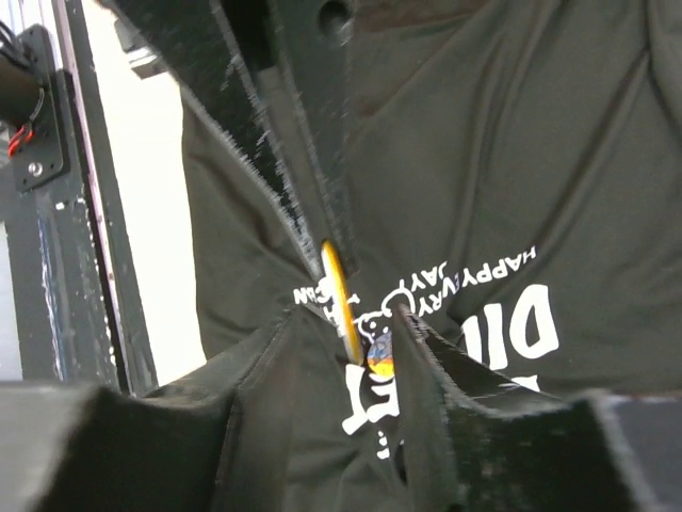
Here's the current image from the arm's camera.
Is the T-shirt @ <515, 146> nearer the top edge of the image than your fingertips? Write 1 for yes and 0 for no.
1
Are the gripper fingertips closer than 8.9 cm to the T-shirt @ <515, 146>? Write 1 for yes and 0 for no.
0
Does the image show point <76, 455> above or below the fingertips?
below
